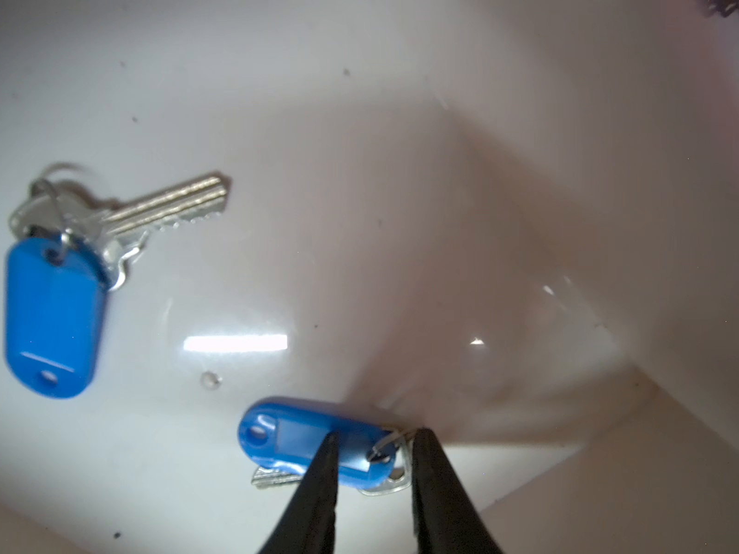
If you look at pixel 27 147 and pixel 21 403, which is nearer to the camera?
pixel 27 147

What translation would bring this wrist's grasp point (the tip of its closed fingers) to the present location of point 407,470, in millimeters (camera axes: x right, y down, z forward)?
(9, 9, 6)

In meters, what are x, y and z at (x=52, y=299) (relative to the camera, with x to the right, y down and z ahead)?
(-0.080, 0.005, 0.081)

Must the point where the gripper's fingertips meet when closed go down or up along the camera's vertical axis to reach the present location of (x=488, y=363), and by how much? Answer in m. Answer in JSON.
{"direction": "up", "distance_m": 0.026}

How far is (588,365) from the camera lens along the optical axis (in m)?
0.090

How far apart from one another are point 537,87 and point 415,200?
0.119ft

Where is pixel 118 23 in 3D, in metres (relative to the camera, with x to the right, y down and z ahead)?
(-0.053, -0.050, 0.067)

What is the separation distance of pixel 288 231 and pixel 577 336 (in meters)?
0.084

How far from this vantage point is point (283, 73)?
6.9 centimetres

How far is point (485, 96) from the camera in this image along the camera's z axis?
7.0 centimetres

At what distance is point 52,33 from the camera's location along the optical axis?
0.222 feet

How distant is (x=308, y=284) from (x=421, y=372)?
4.0 centimetres

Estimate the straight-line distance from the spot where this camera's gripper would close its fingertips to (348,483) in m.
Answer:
0.014

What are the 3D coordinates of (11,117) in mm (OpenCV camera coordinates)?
(-82, -34, 73)

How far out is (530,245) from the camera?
0.079 meters

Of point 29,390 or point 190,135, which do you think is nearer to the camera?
point 190,135

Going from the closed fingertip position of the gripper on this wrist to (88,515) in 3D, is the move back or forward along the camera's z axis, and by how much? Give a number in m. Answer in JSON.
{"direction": "forward", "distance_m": 0.018}

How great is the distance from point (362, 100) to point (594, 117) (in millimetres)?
55

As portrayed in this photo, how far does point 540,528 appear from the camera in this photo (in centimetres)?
9.5

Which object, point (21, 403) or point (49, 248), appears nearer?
point (49, 248)

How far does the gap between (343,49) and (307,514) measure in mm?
93

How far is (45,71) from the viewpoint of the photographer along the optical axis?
2.76 inches

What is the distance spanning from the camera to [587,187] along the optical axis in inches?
2.98

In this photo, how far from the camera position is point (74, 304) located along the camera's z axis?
0.082 metres
